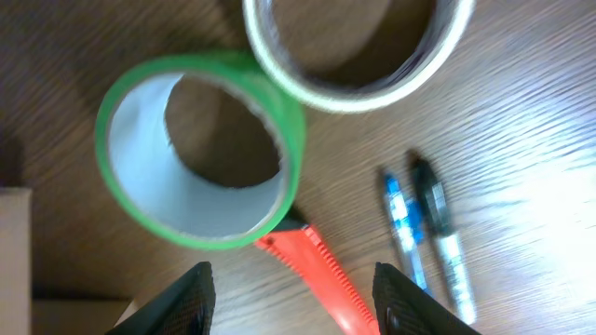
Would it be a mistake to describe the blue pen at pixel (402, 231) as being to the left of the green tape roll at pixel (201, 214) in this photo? yes
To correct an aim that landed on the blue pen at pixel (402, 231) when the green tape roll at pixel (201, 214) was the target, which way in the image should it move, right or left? left
